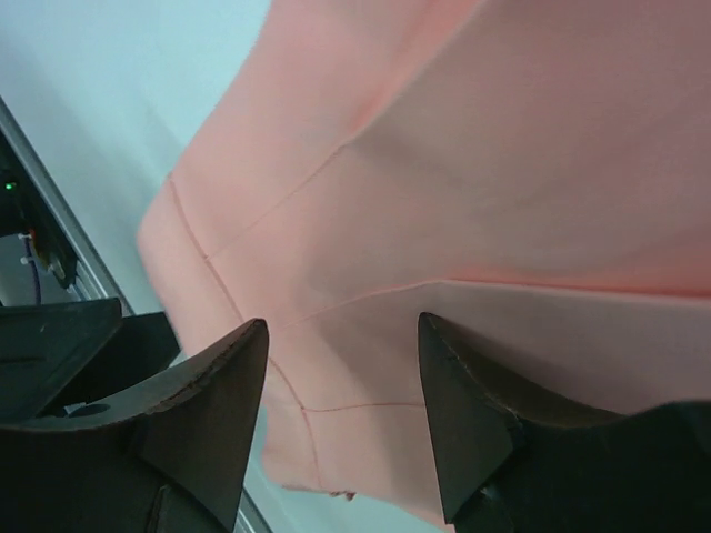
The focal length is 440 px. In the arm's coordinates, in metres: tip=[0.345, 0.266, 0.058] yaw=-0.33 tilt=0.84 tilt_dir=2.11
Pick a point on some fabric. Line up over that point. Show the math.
Fabric: pixel (490, 166)
Where the gripper would land: (370, 310)
Offset right in the image ≈ 0.042 m
Offset up in the image ≈ 0.056 m
Image right, in the arm's axes = (cos(yaw), sin(yaw)) = (cos(-0.33), sin(-0.33)) = (0.946, -0.324)
Image up, in the arm's axes = (-sin(yaw), cos(yaw)) = (0.324, 0.946)
Move = offset right * image right + offset up * image up = 0.042 * (0.946, -0.324) + 0.056 * (0.324, 0.946) = (0.058, 0.039) m
Goal = tip + move = (0.345, 0.266) + (0.058, 0.039) = (0.403, 0.305) m
Length of the move = sqrt(0.058^2 + 0.039^2) = 0.070 m
Lined up before the move (within 0.02 m)? 0.070 >= 0.02, so no
